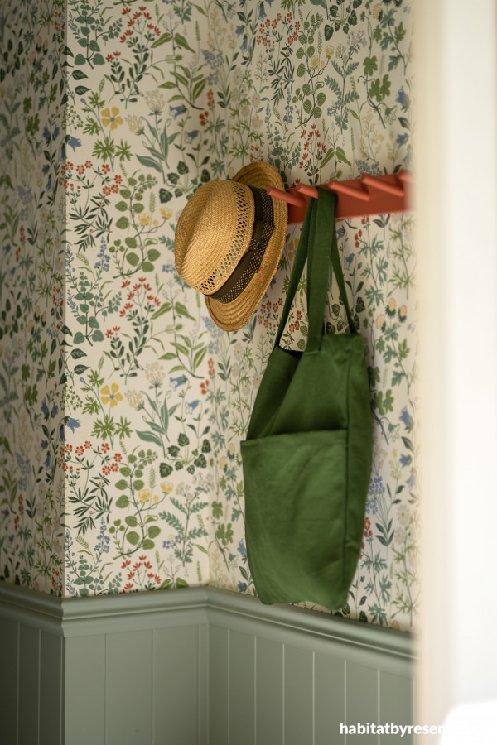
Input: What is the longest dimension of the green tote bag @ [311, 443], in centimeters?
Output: 65
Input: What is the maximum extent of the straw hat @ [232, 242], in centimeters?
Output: 28
